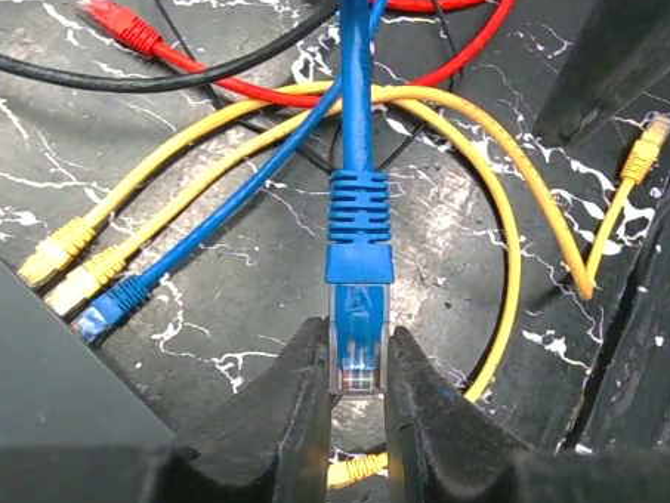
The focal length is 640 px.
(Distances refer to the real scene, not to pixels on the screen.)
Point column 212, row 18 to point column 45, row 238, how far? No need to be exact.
Point column 45, row 238 lies at a distance from point column 212, row 18 of about 0.13 m.
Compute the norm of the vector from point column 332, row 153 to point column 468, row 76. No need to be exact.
Straight-line distance, point column 332, row 153 to point column 468, row 76: 0.09 m.
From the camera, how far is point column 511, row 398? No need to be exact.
The distance between the lens and point column 511, row 398 is 0.33 m.
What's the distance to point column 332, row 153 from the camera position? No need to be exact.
The camera sees point column 332, row 153 at a depth of 0.32 m.
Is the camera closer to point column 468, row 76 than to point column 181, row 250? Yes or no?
no
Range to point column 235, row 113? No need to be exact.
Seen from the camera, point column 235, row 113 lies at a depth of 0.31 m.
